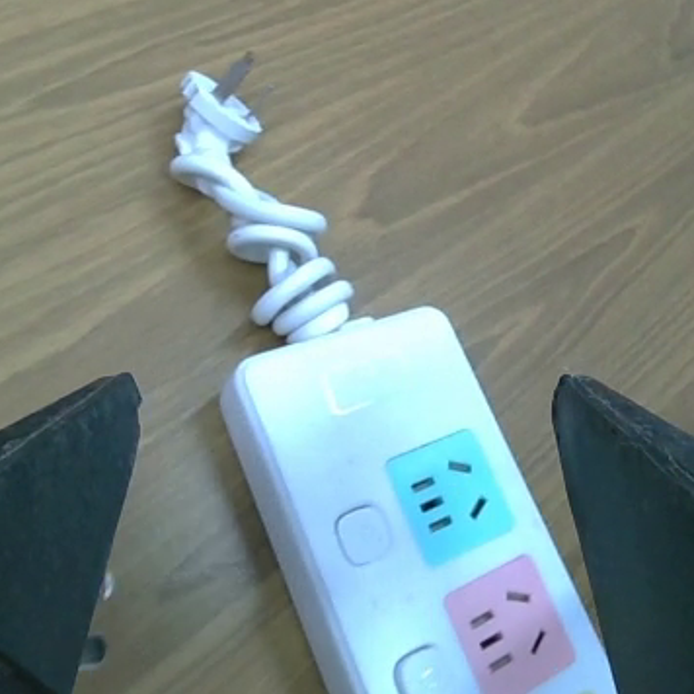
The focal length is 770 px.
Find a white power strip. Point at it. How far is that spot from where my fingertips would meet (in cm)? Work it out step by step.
Where the fingertips would meet: pixel (345, 390), depth ≈ 14.9 cm
White power strip: pixel (451, 632), depth ≈ 21.5 cm
Ahead = object depth - fingertip depth = 21.5 - 14.9 = 6.6 cm
Right of the fingertips ≈ 2.7 cm
Down from the fingertips ≈ 7.6 cm
Straight-line distance = sqrt(ahead^2 + right^2 + down^2) = sqrt(6.6^2 + 2.7^2 + 7.6^2) = 10.4 cm
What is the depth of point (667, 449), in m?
0.10
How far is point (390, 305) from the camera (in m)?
0.29
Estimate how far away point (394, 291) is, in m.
0.29
